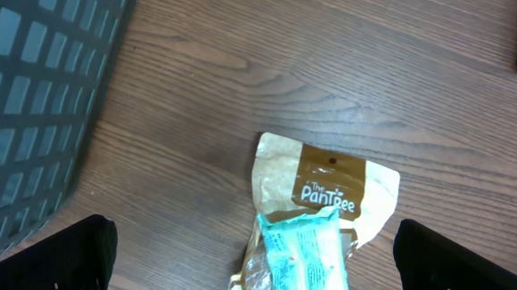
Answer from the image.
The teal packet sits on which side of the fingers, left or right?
right
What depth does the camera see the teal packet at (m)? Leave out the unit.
0.266
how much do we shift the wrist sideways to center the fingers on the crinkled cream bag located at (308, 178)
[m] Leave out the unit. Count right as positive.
0.056
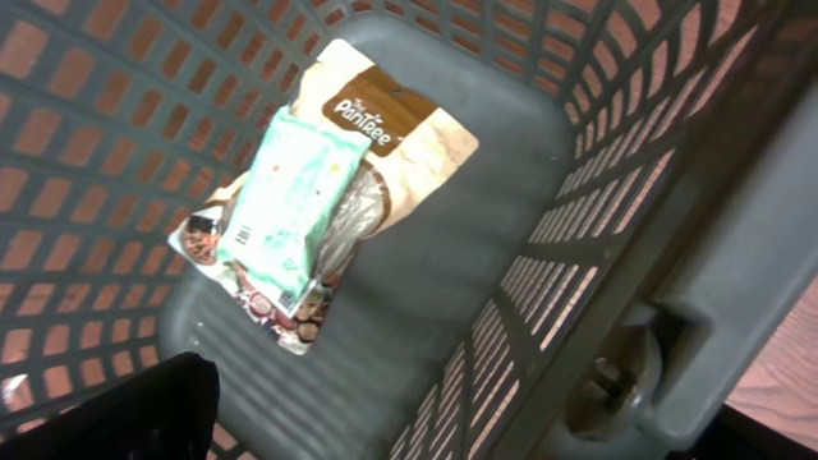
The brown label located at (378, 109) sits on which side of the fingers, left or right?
left
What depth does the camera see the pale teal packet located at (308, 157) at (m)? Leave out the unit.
0.291
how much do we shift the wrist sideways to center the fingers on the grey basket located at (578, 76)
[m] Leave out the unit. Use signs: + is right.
0.107
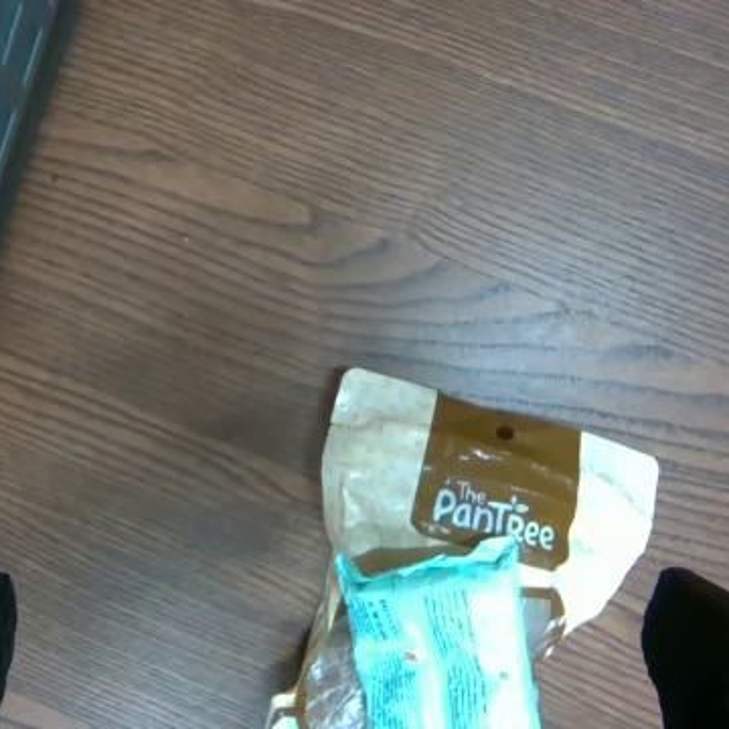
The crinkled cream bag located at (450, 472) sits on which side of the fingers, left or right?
right
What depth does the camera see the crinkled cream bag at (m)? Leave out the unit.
0.283
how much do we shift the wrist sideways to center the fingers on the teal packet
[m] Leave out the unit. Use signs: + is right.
0.047
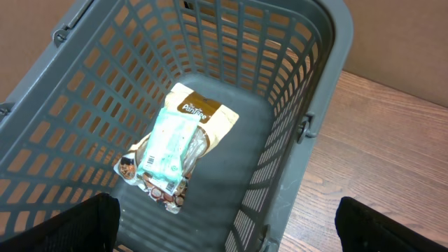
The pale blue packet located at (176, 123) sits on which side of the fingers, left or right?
left
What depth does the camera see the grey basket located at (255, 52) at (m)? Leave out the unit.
0.359
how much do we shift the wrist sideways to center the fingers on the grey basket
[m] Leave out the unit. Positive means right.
0.049
